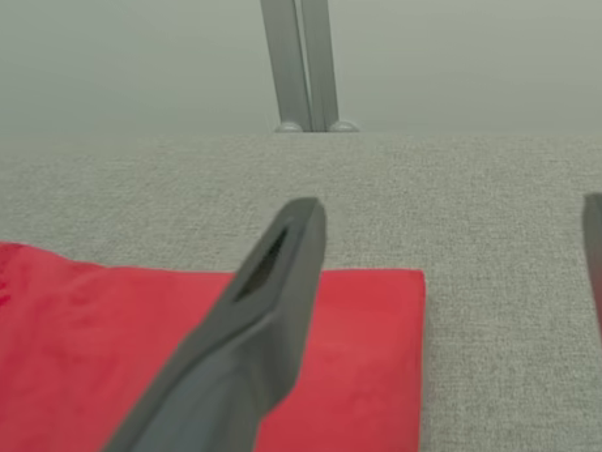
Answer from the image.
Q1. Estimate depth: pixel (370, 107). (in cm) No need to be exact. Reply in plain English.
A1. Roughly 78cm from the viewpoint.

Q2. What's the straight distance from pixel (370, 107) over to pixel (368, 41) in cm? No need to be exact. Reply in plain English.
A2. roughly 8cm

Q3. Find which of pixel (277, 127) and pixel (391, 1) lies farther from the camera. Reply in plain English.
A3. Pixel (277, 127).

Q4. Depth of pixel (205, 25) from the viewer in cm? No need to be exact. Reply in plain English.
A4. Maybe 76cm.

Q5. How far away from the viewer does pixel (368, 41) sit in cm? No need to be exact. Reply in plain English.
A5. It's about 73cm away.

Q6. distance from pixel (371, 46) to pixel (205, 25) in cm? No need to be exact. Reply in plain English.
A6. The distance is about 19cm.

